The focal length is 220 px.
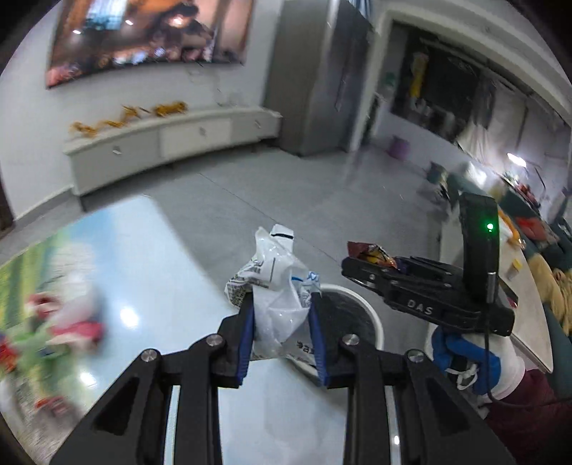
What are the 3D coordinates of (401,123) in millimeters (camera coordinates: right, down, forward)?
(2073, -2050, 3042)

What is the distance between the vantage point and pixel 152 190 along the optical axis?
1.185 meters

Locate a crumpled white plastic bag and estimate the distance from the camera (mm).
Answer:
(277, 286), 119 mm

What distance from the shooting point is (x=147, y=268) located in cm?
24.6

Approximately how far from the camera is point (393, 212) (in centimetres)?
152.5

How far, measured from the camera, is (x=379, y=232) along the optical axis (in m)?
1.266

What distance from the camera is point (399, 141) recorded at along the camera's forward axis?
294.0cm

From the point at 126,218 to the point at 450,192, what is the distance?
2410 millimetres

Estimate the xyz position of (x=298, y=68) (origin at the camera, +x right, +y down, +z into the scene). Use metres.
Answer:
(0.138, -1.549, 1.523)

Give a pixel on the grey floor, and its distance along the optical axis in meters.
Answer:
[286, 190], 1.443 meters

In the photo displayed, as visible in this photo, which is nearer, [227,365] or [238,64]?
[227,365]

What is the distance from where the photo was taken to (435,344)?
147mm

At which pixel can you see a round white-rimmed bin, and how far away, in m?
[372,315], 0.488 m

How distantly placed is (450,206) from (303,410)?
2.862 meters

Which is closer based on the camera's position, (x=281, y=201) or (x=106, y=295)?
(x=106, y=295)

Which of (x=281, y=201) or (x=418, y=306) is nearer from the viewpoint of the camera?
(x=418, y=306)

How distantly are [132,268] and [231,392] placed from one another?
19.9cm

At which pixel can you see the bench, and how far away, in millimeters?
[172, 272], 252 millimeters

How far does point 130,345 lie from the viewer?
169 mm

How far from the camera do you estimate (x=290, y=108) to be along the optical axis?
178.4 centimetres

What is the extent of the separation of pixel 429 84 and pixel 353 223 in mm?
3091
